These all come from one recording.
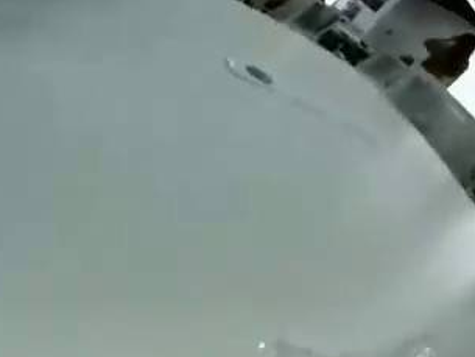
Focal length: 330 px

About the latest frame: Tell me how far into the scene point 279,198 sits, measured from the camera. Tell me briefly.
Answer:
That's 0.244m.
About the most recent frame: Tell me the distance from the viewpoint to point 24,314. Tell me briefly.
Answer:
0.102m, roughly.
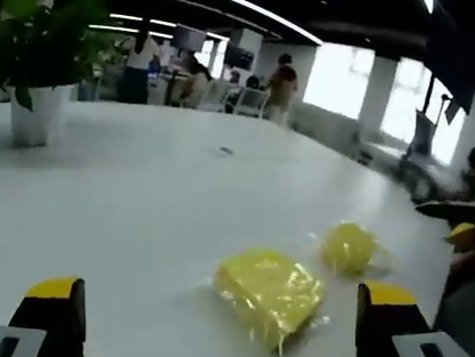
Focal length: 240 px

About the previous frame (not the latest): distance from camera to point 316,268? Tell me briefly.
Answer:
Maybe 0.207m.
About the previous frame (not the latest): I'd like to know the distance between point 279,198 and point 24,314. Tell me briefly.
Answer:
Roughly 0.187m in a straight line.
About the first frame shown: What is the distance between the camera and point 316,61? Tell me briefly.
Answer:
Point 316,61 sits about 0.750m away.
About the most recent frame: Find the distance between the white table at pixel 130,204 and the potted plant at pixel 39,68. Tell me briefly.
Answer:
approx 0.321m
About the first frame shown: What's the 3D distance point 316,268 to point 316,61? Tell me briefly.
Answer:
Best guess: 0.657m.
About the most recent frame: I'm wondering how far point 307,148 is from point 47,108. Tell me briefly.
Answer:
About 0.895m, straight-line.
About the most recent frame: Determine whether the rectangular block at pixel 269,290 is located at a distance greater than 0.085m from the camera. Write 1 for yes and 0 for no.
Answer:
1
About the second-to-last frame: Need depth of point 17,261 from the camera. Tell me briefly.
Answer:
Maybe 0.116m.
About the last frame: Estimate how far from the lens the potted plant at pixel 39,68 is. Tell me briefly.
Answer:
Around 0.295m.
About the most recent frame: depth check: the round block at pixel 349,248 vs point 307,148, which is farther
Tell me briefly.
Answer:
The farther one is point 307,148.
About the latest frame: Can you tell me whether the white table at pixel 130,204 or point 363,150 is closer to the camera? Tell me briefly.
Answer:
That's the white table at pixel 130,204.
